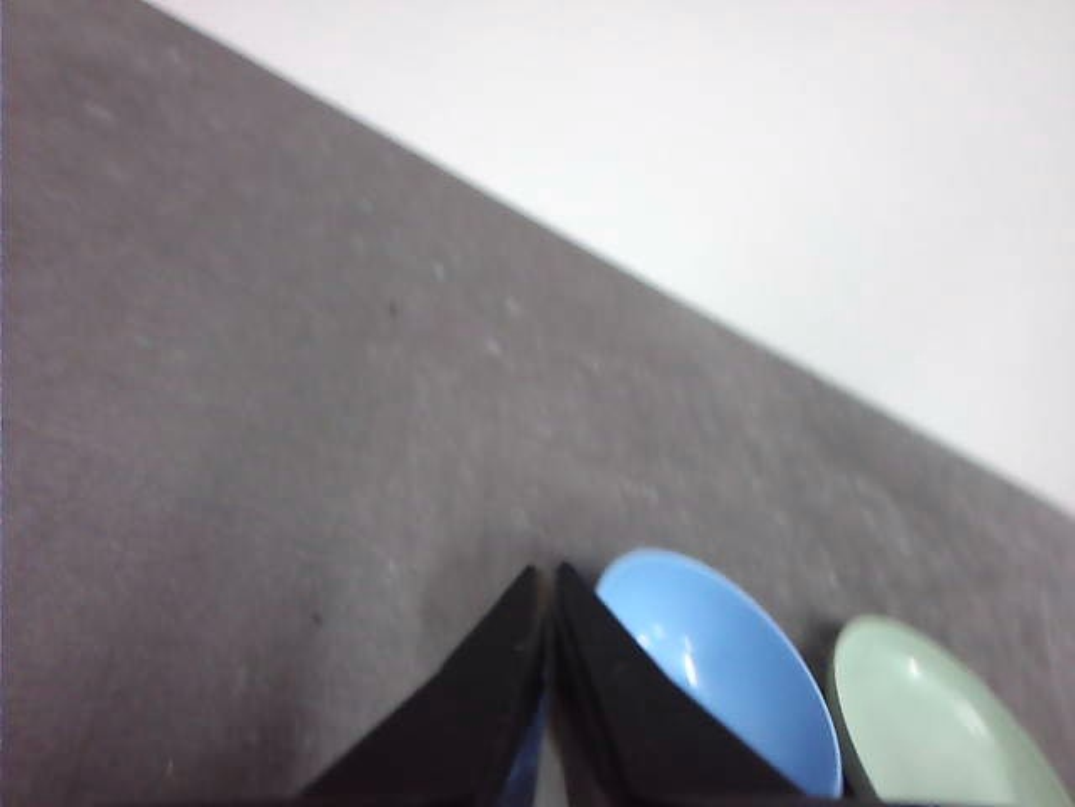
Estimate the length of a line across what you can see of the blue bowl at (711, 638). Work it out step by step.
Actual size ~ 13.2 cm
Opposite edges: (627, 555), (840, 768)
Apparent size = sqrt((840 - 627)**2 + (768 - 555)**2) = 301 px
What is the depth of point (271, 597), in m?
0.307
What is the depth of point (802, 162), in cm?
73.9
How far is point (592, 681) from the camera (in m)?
0.085
